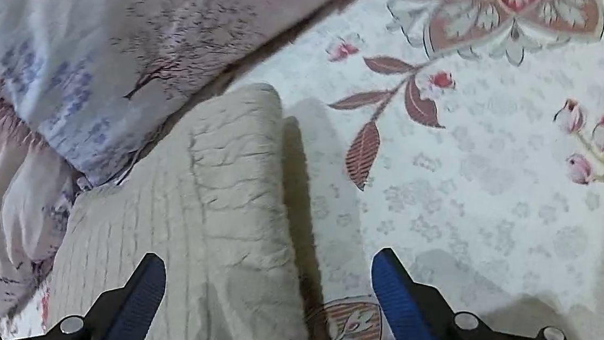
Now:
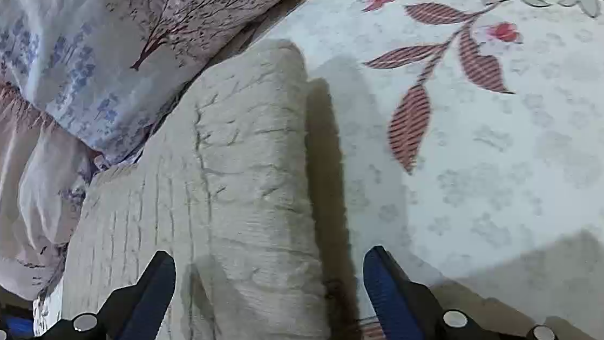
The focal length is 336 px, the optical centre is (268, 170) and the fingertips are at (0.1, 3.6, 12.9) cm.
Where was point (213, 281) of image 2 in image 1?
[204, 270]
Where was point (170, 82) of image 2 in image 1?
[157, 113]
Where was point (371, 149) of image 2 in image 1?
[332, 172]
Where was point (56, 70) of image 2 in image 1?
[54, 92]
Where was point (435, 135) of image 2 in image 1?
[382, 161]
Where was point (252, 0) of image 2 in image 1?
[236, 46]
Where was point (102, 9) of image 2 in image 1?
[105, 42]
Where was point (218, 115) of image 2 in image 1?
[210, 142]
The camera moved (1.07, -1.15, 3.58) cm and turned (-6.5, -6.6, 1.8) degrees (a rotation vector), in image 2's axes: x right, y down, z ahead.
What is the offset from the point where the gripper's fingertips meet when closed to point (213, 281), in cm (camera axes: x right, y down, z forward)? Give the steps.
Match in image 1: (204, 270)
Lens distortion: small
Without the rotation = (204, 270) rotated by (6.5, 6.6, -1.8) degrees = (247, 230)
Parallax in y = 230 - 281 = -51 px
Pixels from centre = 230 - 170 = 60 px
Depth = (focal length · move down - pixels from centre · move ahead) / parallax = (336 · (-1.15) - 60 · 3.58) / (-51) = (-386.4 - 214.8) / (-51) = -601.2 / (-51) = 11.8 cm
Right of the camera ≈ -2.0 cm
Down from the camera ≈ 4.1 cm
Offset = (right, down, depth) - fingertips = (-2.0, 4.1, 11.8) - (0.1, 3.6, 12.9) = (-2.1, 0.5, -1.1) cm
Between the fingers? maybe
